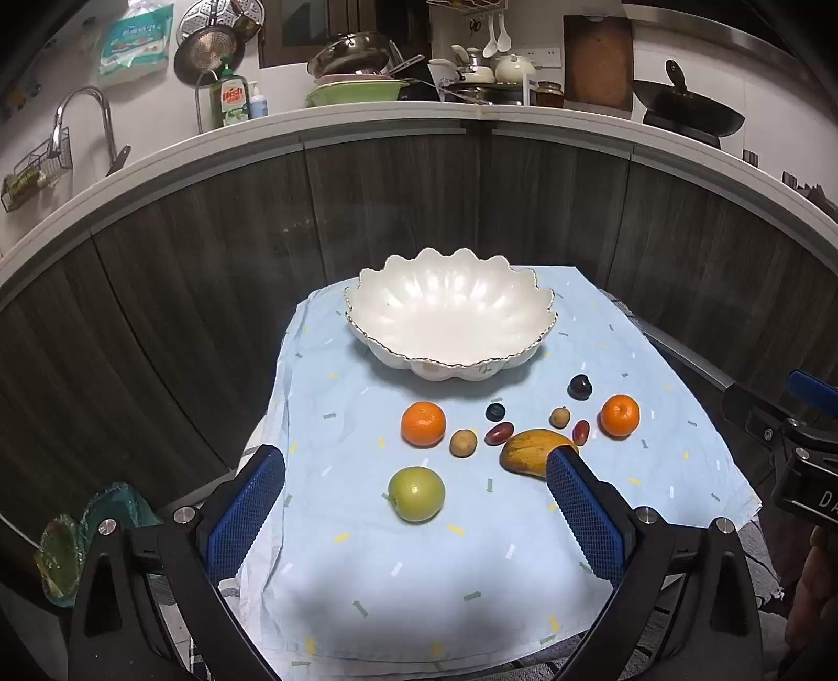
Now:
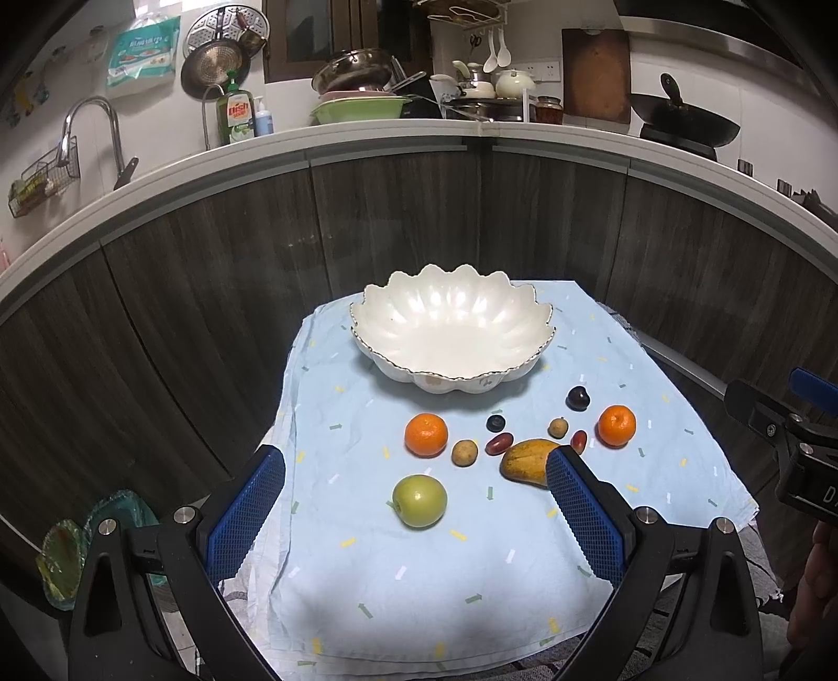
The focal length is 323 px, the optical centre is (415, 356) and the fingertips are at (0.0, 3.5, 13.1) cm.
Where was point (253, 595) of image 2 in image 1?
[245, 593]
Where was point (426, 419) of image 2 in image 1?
[423, 407]
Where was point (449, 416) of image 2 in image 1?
[447, 405]
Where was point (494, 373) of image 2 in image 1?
[493, 360]
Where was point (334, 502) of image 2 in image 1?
[328, 496]
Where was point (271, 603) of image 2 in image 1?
[263, 601]
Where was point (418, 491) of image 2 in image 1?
[415, 484]
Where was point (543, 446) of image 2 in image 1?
[545, 437]
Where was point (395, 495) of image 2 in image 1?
[390, 488]
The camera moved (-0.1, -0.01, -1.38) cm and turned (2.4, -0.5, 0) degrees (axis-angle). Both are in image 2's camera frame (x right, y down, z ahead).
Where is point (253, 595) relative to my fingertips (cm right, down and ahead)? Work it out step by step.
In image 1: (245, 593)
Lens distortion: large, but it mostly cancels out here
Corrected for the turn = (245, 593) rotated by (-2.4, 0.5, 0) degrees = (243, 613)
Shift in y = 613 - 595 = 18 px
Pixels from centre = 613 - 356 = 257 px
Depth = (focal length × move down - pixels from centre × move ahead) / shift = (323 × (-0.01) - 257 × (-1.38)) / 18 = (-3.23 - (-354.66)) / 18 = 351.43 / 18 = 19.5 cm
Right of the camera ≈ -14.0 cm
Down from the camera ≈ 20.8 cm
Offset = (right, down, depth) - fingertips = (-14.0, 20.8, 19.5) - (0.0, 3.5, 13.1) = (-14.0, 17.3, 6.4) cm
If I closed now, would that point be between the fingertips? no
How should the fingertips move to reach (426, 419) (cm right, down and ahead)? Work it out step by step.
In image 1: (423, 407)
Lens distortion: small
Corrected for the turn = (423, 407) rotated by (-2.4, 0.5, 0) degrees = (426, 421)
Shift in y = 421 - 419 = 2 px, too small to triangulate
Estimated depth ≈ 32.8 cm
Right of the camera = (x - centre x) × depth / focal length = (426 - 415) × 32.8 / 323 = 1.1 cm
Down from the camera = (y - centre y) × depth / focal length = (419 - 356) × 32.8 / 323 = 6.4 cm
Offset = (right, down, depth) - fingertips = (1.1, 6.4, 32.8) - (0.0, 3.5, 13.1) = (1.1, 2.9, 19.7) cm
If I closed now, would that point be between the fingertips? no
